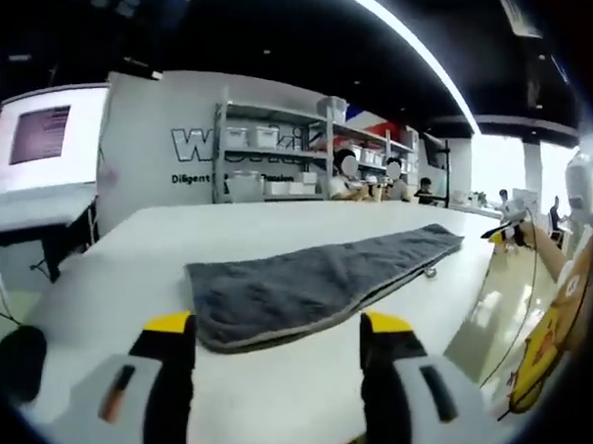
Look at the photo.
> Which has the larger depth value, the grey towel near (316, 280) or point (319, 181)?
Point (319, 181)
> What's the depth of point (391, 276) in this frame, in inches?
Approximately 11.1 in
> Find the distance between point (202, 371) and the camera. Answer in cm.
Approximately 12.0 cm
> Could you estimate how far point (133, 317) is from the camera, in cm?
Approximately 15.9 cm
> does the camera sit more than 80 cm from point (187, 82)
Yes
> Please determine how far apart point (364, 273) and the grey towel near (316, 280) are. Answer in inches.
Approximately 3.1 in
